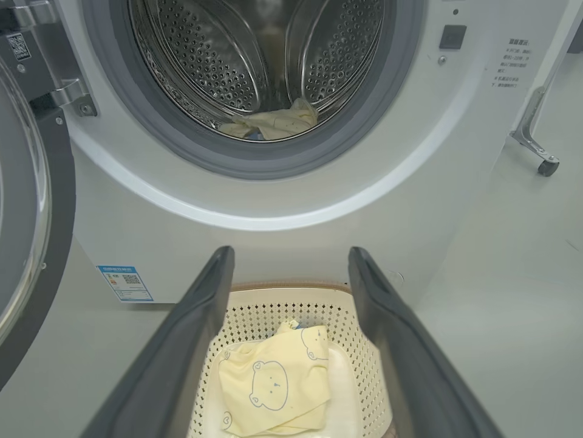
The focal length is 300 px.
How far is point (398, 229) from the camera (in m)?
0.441
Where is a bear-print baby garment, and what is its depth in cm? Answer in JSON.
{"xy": [274, 379], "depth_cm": 47.7}
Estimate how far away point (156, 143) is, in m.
0.372
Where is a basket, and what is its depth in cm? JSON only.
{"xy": [260, 308], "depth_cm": 50.2}
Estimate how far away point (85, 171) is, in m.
0.377
